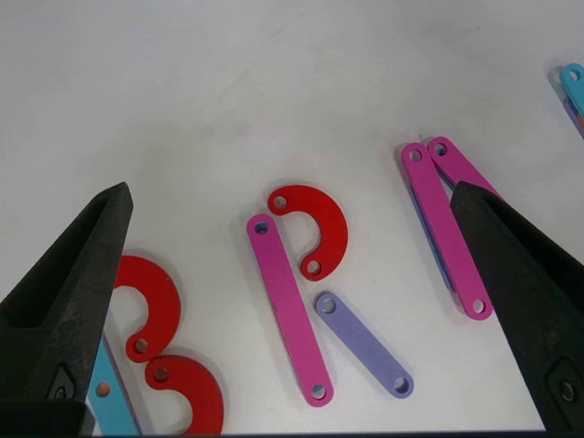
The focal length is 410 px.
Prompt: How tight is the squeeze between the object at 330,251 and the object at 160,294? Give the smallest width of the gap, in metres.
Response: 0.08 m

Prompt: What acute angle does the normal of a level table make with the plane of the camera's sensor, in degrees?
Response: 79 degrees

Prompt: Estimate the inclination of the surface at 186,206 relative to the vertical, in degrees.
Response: 90 degrees

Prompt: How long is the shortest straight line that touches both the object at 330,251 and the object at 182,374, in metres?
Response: 0.09 m

